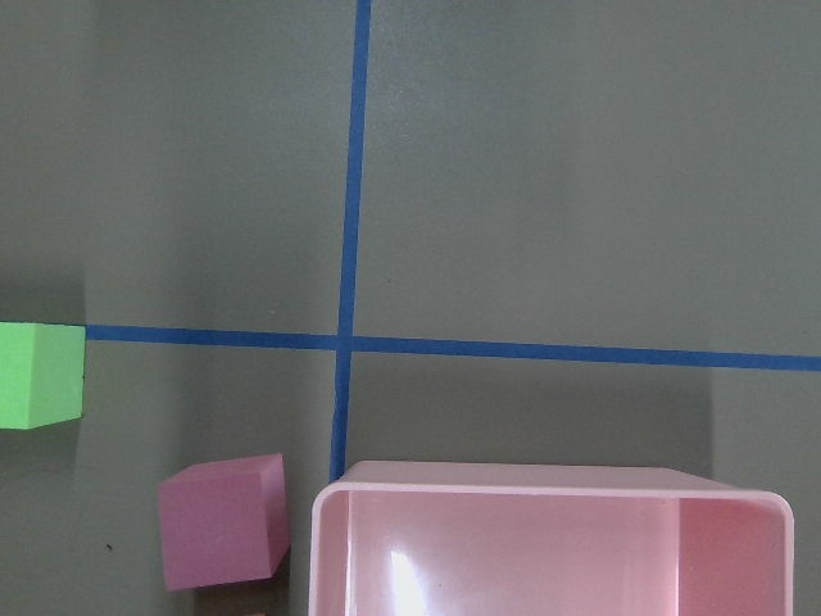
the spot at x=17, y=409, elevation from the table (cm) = 6
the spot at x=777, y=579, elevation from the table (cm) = 10
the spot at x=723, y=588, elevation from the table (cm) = 5
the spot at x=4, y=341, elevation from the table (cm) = 6
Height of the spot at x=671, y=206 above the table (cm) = 0
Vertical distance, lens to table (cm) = 41
